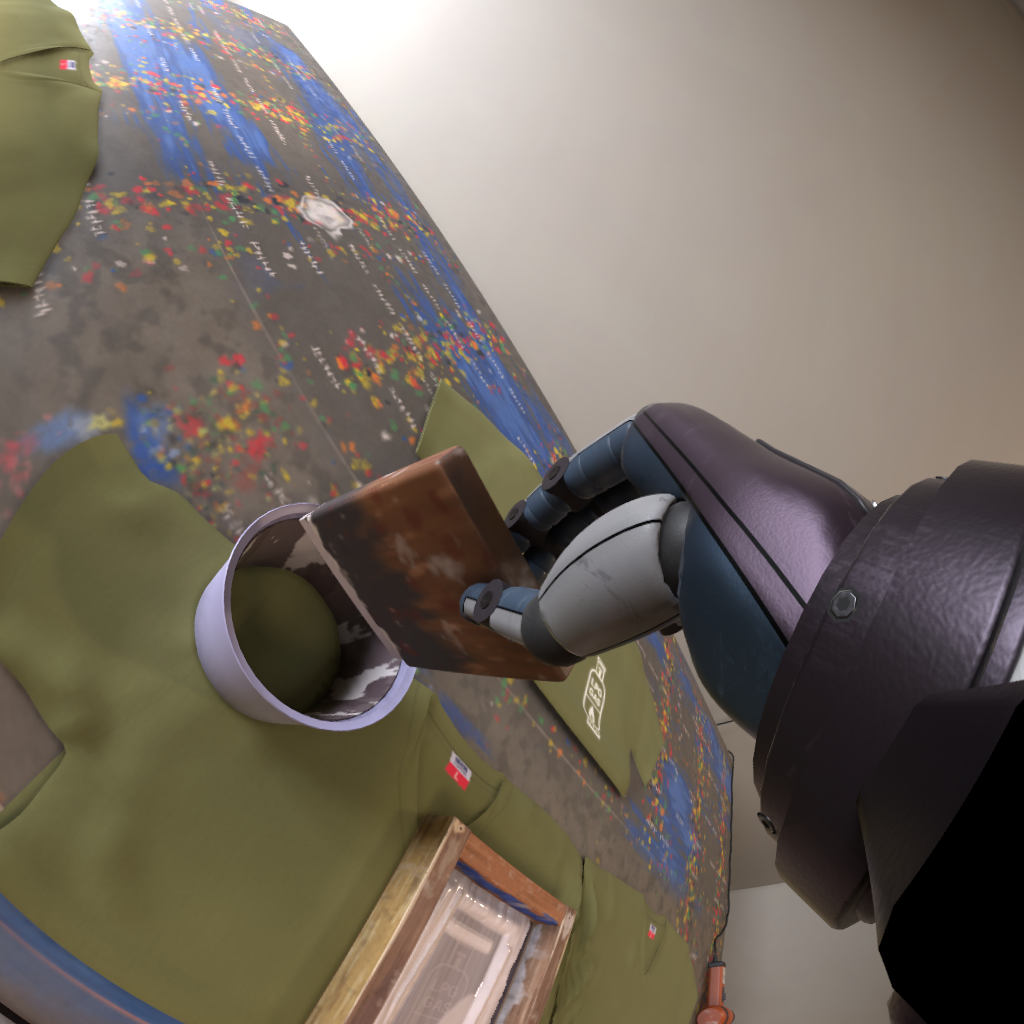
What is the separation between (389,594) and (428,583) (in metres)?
0.03

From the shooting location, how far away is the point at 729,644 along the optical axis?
5.6 cm

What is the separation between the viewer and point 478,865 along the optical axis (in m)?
0.28

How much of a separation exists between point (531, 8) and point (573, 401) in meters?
1.03

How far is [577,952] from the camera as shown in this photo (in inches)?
13.47

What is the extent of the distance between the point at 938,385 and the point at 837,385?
0.980 ft

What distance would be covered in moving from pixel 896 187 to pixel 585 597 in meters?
1.20

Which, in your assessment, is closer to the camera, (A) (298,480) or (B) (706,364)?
(A) (298,480)

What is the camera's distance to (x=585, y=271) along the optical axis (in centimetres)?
88.3

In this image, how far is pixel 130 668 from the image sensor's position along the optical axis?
0.18 metres

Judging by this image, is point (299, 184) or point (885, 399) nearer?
point (299, 184)

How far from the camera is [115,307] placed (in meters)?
0.22

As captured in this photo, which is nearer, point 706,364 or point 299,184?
point 299,184

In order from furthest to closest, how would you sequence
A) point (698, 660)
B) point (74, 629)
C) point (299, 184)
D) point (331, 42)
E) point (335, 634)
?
point (331, 42) > point (299, 184) > point (335, 634) > point (74, 629) > point (698, 660)

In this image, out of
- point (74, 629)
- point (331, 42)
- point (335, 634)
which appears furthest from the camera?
point (331, 42)

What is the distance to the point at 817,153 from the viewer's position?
0.59 m

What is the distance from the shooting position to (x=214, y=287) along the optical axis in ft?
1.03

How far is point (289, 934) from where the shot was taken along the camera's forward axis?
0.544 ft

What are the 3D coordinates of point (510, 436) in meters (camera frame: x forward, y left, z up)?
(0.706, 0.002, 0.119)

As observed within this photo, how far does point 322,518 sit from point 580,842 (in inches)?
20.20

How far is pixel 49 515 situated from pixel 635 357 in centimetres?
100.6

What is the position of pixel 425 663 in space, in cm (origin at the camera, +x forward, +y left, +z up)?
(20.2, 4.1, -7.1)

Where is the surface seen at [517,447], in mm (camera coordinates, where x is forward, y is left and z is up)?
(712, -9, 103)
